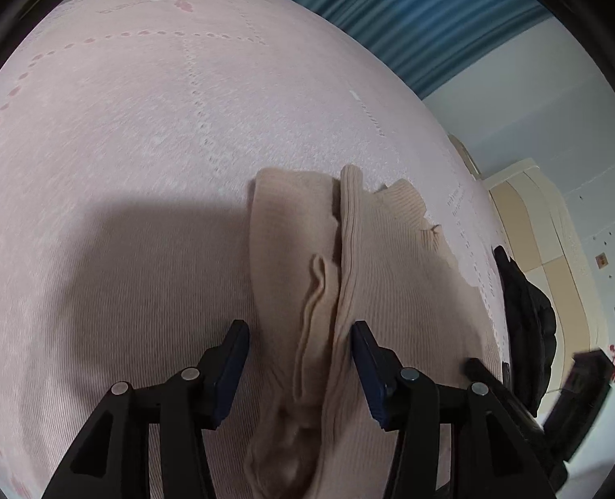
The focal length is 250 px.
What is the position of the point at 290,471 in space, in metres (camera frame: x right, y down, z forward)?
(-0.007, 0.108, 0.085)

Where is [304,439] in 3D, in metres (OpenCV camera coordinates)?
(-0.001, 0.094, 0.097)

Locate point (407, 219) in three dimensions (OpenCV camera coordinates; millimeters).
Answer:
(111, -35, 261)

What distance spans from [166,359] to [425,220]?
0.31m

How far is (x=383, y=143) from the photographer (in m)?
0.35

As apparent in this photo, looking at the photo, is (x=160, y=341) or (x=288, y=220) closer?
(x=160, y=341)

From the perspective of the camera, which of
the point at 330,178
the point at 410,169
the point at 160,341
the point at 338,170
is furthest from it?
the point at 410,169

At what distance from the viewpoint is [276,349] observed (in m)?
0.12

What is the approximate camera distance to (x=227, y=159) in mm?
154

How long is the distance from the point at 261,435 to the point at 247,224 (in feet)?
0.38

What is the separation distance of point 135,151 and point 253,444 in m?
0.17

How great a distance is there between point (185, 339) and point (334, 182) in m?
0.16

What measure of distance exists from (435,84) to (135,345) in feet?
7.88

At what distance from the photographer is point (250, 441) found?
0.301ft

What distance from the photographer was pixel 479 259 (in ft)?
1.66

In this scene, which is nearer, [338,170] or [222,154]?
[222,154]

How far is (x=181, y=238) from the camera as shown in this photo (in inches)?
4.56

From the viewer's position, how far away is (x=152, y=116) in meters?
0.13

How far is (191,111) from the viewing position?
0.15 m

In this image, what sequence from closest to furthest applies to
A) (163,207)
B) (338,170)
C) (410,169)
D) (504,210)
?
(163,207) → (338,170) → (410,169) → (504,210)

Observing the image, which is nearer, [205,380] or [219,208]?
[205,380]

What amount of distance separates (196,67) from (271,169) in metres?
0.15

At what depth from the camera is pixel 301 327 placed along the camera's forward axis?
0.12m
